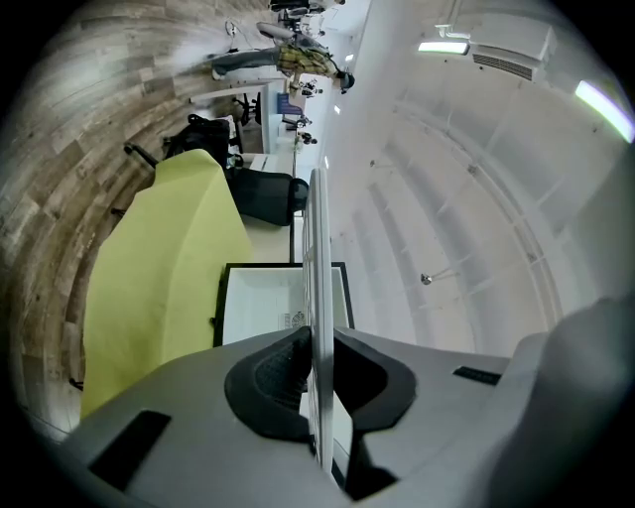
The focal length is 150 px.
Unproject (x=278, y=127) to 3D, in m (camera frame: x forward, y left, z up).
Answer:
(1.711, 0.575, 1.778)

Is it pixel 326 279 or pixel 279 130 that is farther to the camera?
pixel 279 130

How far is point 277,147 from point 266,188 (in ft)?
3.549

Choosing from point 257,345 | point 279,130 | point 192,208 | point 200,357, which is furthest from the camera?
point 279,130

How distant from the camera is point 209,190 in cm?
43.9

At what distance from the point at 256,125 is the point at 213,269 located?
282.1 centimetres

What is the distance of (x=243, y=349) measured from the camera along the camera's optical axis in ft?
0.221

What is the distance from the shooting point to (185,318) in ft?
0.963

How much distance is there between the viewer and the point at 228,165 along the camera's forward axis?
2.904 feet

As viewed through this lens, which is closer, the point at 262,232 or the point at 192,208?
the point at 192,208

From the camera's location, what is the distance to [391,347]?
2.73 inches

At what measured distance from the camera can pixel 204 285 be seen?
16.29 inches

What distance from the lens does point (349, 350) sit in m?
0.074

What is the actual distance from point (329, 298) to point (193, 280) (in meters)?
0.464

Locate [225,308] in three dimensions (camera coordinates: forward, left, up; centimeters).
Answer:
(47.8, 34.1, -20.2)

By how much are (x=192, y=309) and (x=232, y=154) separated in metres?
1.004

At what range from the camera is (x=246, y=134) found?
1964mm

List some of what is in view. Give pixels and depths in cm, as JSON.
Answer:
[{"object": "shelf", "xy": [319, 268], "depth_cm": 8.8}]
